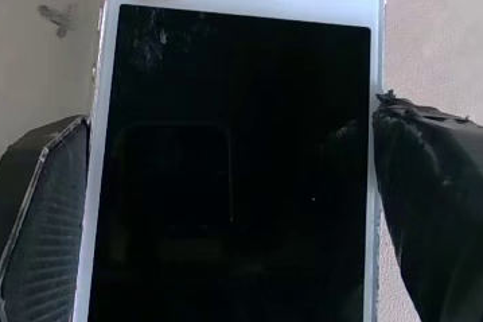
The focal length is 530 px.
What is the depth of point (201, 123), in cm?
9.8
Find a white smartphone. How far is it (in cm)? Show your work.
Position in the image: (226, 293)
Opposite edges: (89, 168), (373, 177)
Apparent size = sqrt((373 - 89)^2 + (177 - 168)^2) = 284 px
Physical size ≈ 5.2 cm
Distance = focal length * physical size / apparent size = 530 * 5.2 / 284 = 9.7 cm
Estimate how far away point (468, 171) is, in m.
0.069
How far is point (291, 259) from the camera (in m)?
0.094
